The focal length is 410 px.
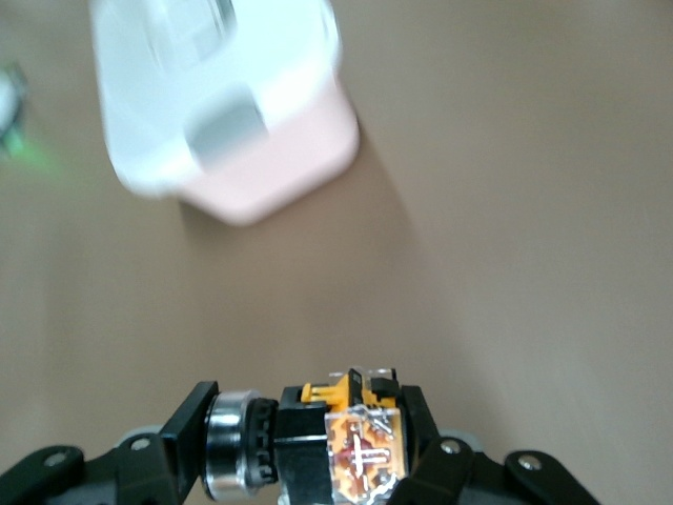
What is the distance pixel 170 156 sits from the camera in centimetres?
35.7

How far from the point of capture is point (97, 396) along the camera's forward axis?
1.566 ft

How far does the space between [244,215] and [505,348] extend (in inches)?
12.32

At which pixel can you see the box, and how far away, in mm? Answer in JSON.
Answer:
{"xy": [226, 100], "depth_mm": 358}

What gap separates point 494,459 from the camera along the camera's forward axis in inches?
12.50

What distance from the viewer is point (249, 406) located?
136 millimetres

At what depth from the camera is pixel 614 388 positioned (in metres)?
0.307

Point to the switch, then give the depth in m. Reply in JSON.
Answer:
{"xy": [317, 447], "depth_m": 0.123}

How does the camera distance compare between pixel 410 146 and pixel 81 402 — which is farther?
pixel 81 402

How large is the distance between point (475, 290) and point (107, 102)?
41.5 centimetres

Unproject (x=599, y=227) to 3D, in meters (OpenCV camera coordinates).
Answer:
(0.227, -0.023, 0.351)

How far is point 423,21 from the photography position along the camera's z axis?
50.5 centimetres

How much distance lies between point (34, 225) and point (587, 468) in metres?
0.782

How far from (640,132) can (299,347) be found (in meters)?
0.377

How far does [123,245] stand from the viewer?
1.812ft

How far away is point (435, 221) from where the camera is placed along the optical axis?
40.6cm

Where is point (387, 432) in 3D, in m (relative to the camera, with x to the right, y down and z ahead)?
(0.015, 0.055, 0.124)

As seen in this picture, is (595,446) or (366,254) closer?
(595,446)
